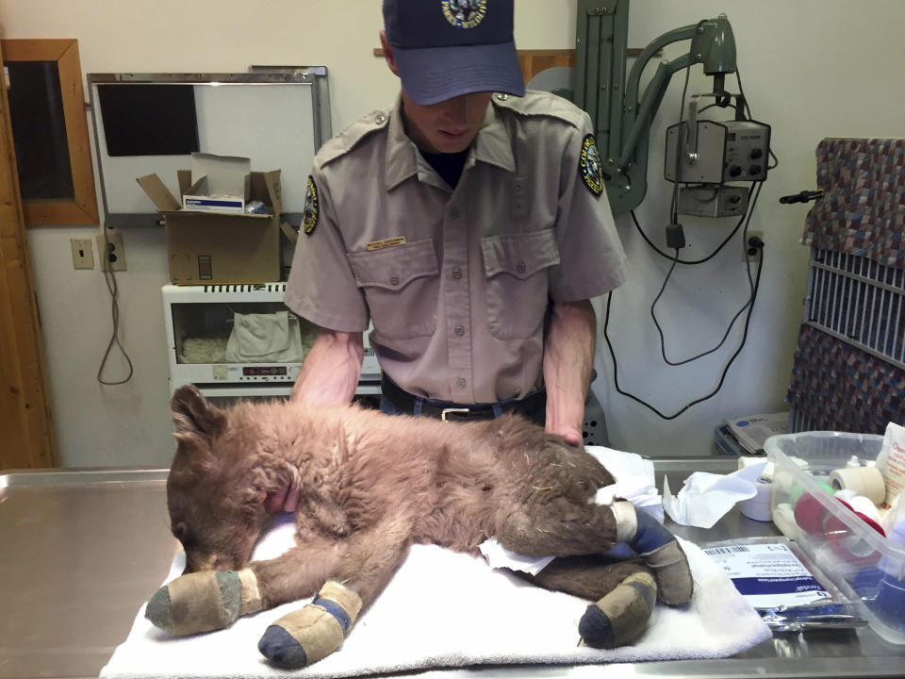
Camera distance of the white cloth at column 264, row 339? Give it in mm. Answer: Its depth is about 2331 millimetres.
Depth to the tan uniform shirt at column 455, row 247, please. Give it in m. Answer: Looks like 1.566 metres.
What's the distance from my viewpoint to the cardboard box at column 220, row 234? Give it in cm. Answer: The camera is 227.5 centimetres from the cardboard box at column 220, row 234.
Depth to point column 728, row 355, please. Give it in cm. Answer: Somewhere near 255.8 centimetres.
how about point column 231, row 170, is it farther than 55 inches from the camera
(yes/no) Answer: Yes
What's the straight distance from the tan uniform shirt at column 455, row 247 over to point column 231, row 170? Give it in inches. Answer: Somewhere around 35.4 inches.
